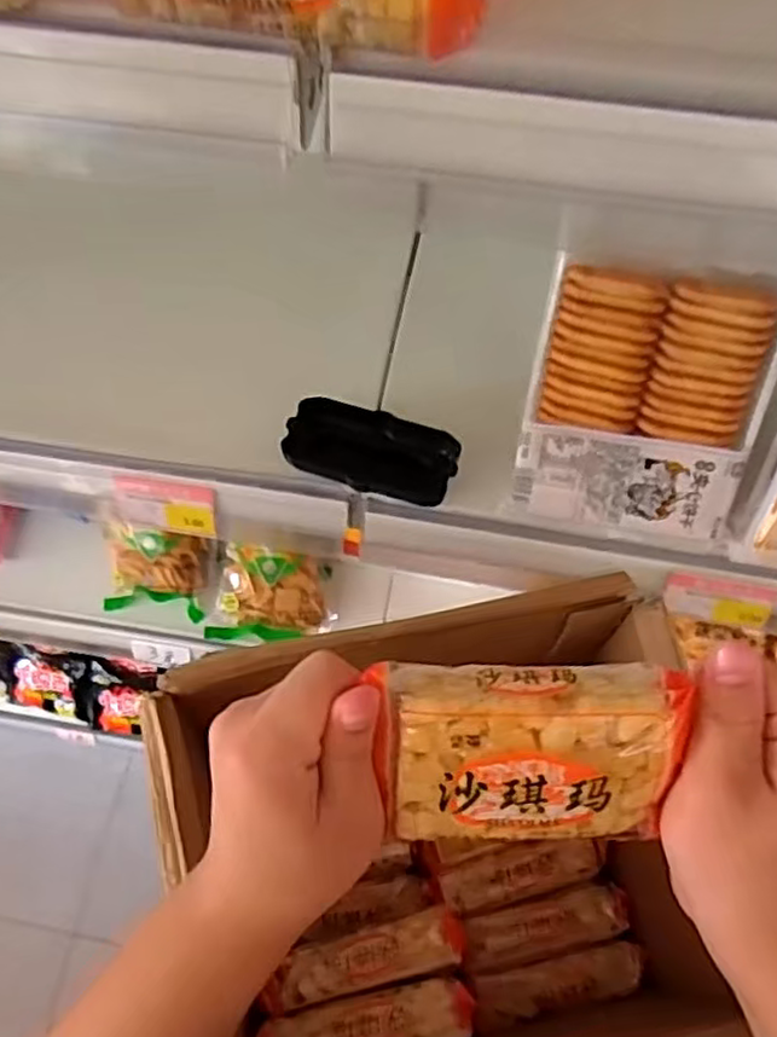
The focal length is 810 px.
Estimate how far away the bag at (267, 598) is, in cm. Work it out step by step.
Edge pixels: (217, 593), (328, 593)
Real size: about 12.5 cm
Size in the image = 328 - 217 = 111 px
Depth = focal length * real size / size in the image = 810 * 12.5 / 111 = 91.2 cm
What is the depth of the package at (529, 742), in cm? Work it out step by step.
Edge pixels: (374, 748), (687, 748)
Real size: about 12.4 cm
Size in the image = 687 - 374 = 313 px
Depth = focal length * real size / size in the image = 810 * 12.4 / 313 = 32.1 cm
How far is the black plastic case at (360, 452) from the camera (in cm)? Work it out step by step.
Edge pixels: (286, 422), (455, 476)
Real size: about 11.6 cm
Size in the image = sqrt((455 - 286)^2 + (476 - 422)^2) = 177 px
Depth = focal length * real size / size in the image = 810 * 11.6 / 177 = 53.1 cm
